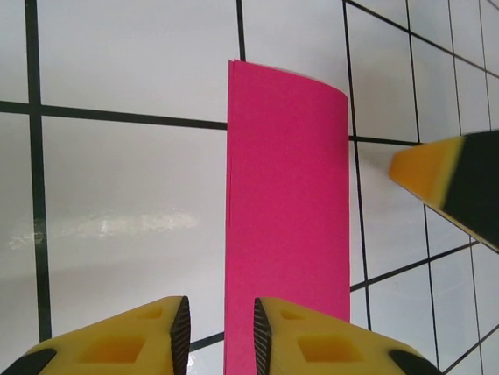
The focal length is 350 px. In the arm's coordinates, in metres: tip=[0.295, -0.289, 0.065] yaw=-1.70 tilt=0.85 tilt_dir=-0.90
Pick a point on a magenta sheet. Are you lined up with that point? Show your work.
Magenta sheet: at (287, 143)
Where the gripper would land, going straight down: (133, 284)
Gap right in the picture ≈ 0.091 m
Gap up in the picture ≈ 0.070 m
Picture right, in the arm's axes = (cos(yaw), sin(yaw)) = (cos(-1.70), sin(-1.70)) = (-0.129, -0.992)
Picture up, in the arm's axes = (-sin(yaw), cos(yaw)) = (0.992, -0.129)
Move = gap right · picture right + gap up · picture up = 0.091 · (-0.129, -0.992) + 0.070 · (0.992, -0.129) = (0.058, -0.099) m
Goal = tip + move = (0.295, -0.289) + (0.058, -0.099) = (0.353, -0.388) m
Length of the move = √(0.058² + (-0.099)²) = 0.115 m
Lined up (within 0.02 m)? 0.115 ≥ 0.02, so no
